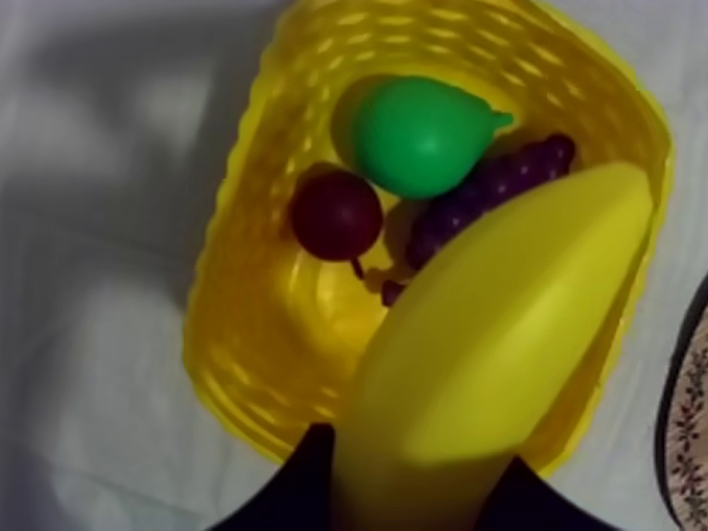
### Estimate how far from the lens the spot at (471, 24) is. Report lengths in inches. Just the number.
9.9

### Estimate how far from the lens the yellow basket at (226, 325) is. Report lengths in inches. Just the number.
10.3

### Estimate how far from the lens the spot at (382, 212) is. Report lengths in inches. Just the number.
11.9

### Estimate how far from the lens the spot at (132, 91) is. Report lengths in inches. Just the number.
13.2

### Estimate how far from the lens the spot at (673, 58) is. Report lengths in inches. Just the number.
12.1

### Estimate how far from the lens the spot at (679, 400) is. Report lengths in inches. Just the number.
12.9

